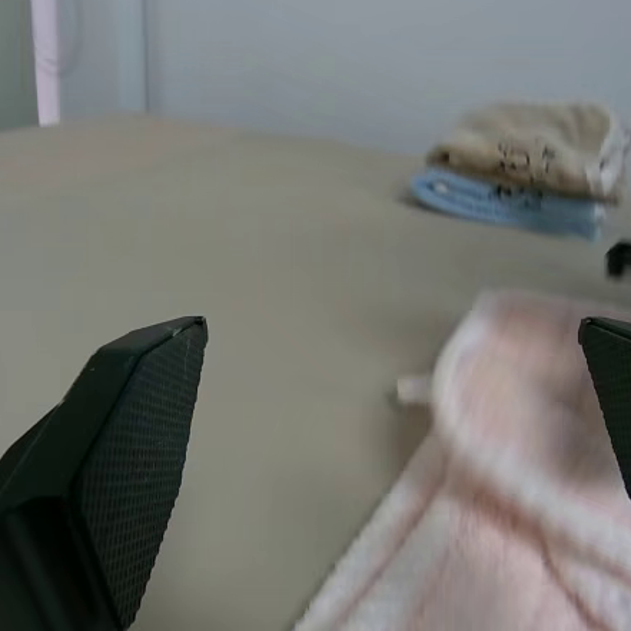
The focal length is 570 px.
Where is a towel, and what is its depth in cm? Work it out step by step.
Pixel: (565, 150)
Endpoints: (456, 127), (625, 158)
Size in pixels = sqrt((625 - 456)^2 + (158 - 127)^2) = 172 px
True size ≈ 13.3 cm
Distance = focal length * true size / size in pixels = 570 * 13.3 / 172 = 44.1 cm
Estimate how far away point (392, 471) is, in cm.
18.4
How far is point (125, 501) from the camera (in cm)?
6.8
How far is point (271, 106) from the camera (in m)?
0.797
